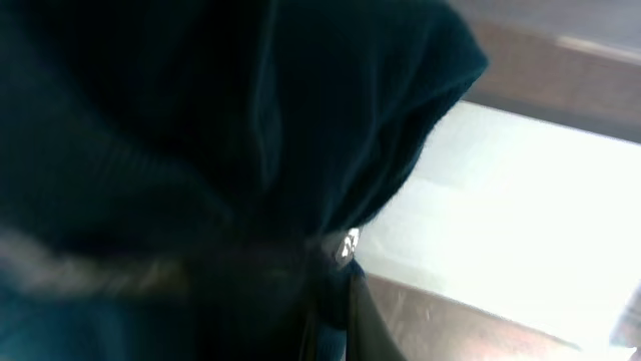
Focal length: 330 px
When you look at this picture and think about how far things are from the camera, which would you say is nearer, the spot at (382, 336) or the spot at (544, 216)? spot at (382, 336)
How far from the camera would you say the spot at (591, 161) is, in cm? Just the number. 10.2
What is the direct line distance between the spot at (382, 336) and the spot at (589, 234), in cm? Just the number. 9.2
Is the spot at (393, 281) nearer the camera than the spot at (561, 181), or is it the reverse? spot at (561, 181)
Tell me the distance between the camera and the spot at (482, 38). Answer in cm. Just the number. 10.0
